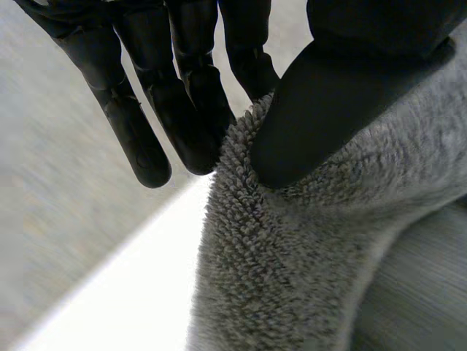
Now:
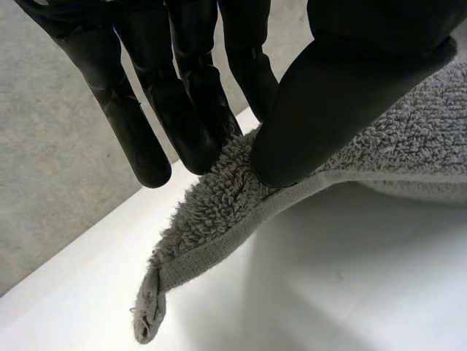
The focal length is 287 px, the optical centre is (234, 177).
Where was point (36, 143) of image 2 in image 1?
[21, 207]
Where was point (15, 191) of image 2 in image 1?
[3, 257]
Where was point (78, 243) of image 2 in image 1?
[70, 302]
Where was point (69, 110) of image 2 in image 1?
[52, 171]
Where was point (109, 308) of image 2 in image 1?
out of view
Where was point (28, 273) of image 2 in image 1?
[20, 338]
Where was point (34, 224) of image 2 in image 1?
[25, 287]
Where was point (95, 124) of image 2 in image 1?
[80, 181]
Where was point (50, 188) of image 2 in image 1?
[39, 249]
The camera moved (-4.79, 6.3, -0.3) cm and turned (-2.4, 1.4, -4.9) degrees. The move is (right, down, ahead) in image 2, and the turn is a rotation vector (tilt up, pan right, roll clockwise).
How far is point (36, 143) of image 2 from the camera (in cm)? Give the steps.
In image 1: (21, 207)
Lens distortion: small
With the camera's turn undone = (21, 207) rotated by (2.4, -1.4, 4.9) degrees = (9, 176)
Shift in y = 176 - 143 = 33 px
Pixels from centre = 176 - 177 = -1 px
Depth = (focal length * move down - pixels from centre * move ahead) / shift = (287 * 6.3 - (-1) * (-0.3)) / 33 = (1808.1 - 0.3) / 33 = 1807.8 / 33 = 54.8 cm
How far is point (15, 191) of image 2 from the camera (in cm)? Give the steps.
In image 1: (3, 257)
Lens distortion: small
With the camera's turn undone = (3, 257) rotated by (2.4, -1.4, 4.9) degrees = (-12, 225)
Shift in y = 225 - 191 = 34 px
Pixels from centre = 225 - 177 = 48 px
Depth = (focal length * move down - pixels from centre * move ahead) / shift = (287 * 6.3 - 48 * (-0.3)) / 34 = (1808.1 - (-14.4)) / 34 = 1822.5 / 34 = 53.6 cm
